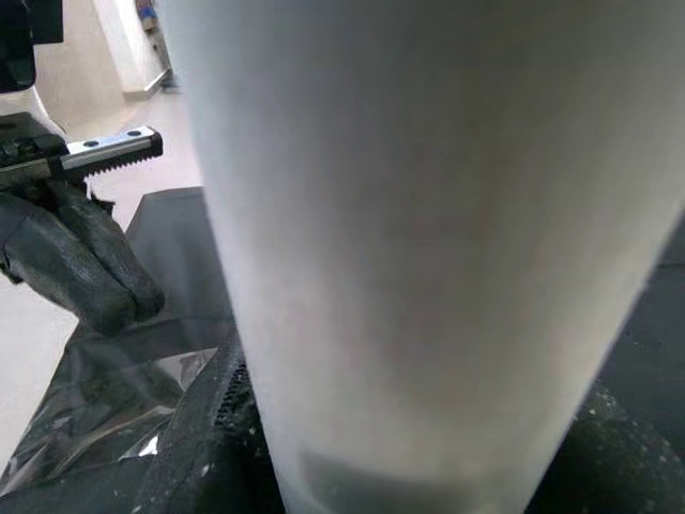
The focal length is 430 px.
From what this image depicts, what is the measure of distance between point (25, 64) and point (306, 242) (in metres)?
0.180

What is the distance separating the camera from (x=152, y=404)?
0.207 meters

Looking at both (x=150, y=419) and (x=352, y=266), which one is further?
(x=150, y=419)

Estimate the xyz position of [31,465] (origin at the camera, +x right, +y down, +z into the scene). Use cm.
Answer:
(-13.4, 9.4, 18.9)

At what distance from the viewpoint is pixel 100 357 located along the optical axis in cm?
22.8

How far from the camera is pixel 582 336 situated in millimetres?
50

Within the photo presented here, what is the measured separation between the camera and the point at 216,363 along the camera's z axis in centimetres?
7.0

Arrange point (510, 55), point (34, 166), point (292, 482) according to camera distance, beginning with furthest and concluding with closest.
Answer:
point (34, 166) → point (292, 482) → point (510, 55)

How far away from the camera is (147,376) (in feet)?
0.714

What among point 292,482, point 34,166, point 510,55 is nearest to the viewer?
point 510,55

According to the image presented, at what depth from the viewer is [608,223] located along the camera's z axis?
4.1 cm

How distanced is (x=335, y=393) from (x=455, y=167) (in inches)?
1.23

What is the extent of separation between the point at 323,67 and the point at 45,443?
0.230 meters

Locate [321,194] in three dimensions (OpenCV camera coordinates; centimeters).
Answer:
(-0.2, -0.5, 4.1)

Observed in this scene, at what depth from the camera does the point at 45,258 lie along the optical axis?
6.13 inches

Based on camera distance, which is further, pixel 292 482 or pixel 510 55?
pixel 292 482

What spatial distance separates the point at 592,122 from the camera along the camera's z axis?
3.6cm

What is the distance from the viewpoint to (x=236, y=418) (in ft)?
0.199

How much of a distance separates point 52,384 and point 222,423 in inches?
8.16

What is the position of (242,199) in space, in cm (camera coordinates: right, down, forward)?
(-1.0, -0.5, 4.5)

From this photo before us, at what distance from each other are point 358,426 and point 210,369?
0.027 meters

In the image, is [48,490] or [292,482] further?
[48,490]
